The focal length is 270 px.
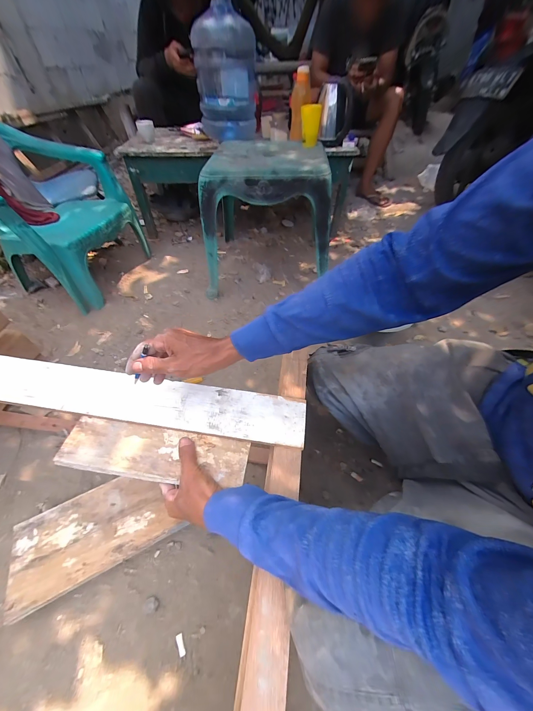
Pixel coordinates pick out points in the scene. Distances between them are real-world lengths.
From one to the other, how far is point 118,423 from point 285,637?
0.371 metres

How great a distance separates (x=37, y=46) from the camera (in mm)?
1323

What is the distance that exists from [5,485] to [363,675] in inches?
32.53

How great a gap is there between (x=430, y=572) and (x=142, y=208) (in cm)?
155.2

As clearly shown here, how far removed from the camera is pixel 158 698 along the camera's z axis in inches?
17.74

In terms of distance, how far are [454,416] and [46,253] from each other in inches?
45.69

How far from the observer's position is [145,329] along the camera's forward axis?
38.10 inches

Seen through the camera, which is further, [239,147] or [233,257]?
[233,257]

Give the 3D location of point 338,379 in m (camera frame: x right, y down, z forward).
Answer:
(0.154, 0.050, 0.572)

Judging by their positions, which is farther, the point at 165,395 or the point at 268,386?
the point at 268,386

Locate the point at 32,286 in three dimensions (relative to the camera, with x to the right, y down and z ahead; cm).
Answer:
(-91.8, -27.0, 105.3)

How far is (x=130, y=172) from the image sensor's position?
1.125 meters

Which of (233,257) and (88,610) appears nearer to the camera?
(88,610)

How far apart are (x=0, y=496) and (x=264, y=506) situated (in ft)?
2.323

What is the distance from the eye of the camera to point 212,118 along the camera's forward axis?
112.9 centimetres

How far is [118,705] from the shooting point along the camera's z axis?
443 mm

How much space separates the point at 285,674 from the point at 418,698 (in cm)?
13.2

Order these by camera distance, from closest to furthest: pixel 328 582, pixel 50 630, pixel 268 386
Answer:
pixel 328 582
pixel 50 630
pixel 268 386

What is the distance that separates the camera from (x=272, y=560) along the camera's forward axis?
0.308 meters

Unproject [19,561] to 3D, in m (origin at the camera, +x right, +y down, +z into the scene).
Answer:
(-0.489, 0.407, 0.531)

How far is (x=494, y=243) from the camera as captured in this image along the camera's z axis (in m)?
0.246

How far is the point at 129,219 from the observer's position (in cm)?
107.1

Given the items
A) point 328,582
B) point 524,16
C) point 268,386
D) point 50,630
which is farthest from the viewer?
point 524,16
